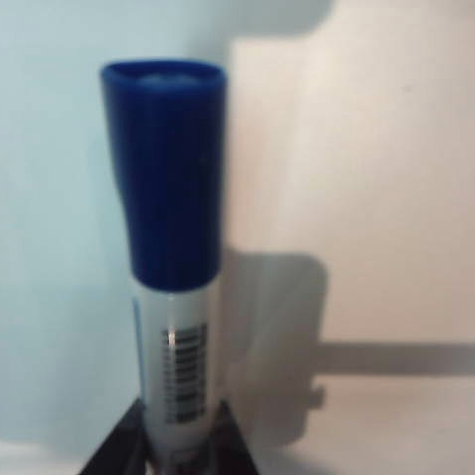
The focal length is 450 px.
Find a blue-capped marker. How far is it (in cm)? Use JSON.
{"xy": [165, 179], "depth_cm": 7.1}
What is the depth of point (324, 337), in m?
0.108
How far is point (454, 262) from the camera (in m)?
0.097
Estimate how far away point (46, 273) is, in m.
0.100
